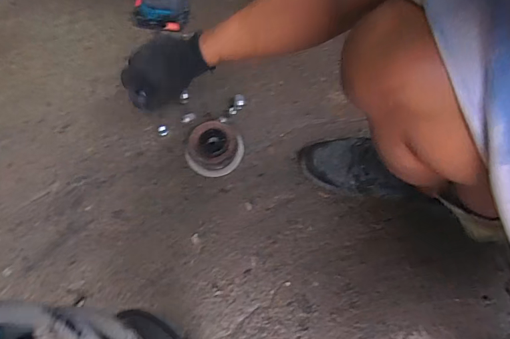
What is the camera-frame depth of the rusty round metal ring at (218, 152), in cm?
66.8
